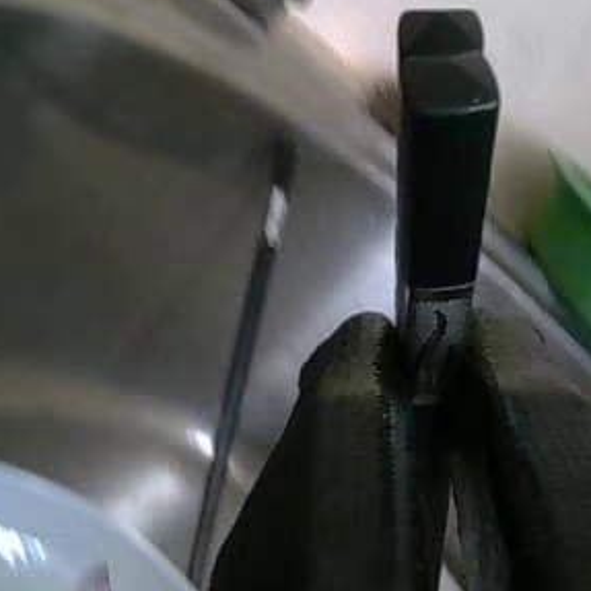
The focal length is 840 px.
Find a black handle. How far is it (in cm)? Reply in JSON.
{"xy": [447, 81], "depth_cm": 8.1}
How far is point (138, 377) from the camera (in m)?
0.314
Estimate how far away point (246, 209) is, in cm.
31.5
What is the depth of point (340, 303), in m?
0.344
